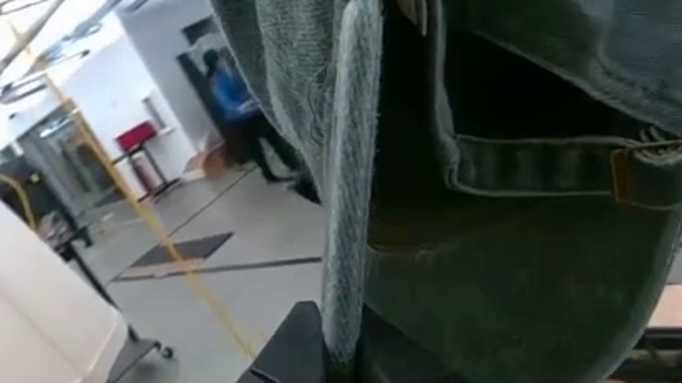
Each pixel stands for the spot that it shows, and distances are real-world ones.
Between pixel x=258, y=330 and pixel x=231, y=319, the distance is 0.4 metres.
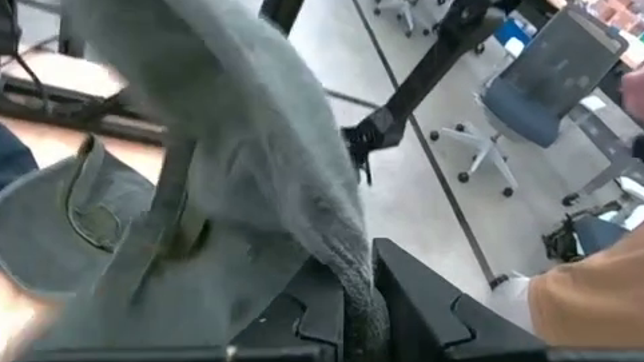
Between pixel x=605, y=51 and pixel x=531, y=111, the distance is 0.7 metres.
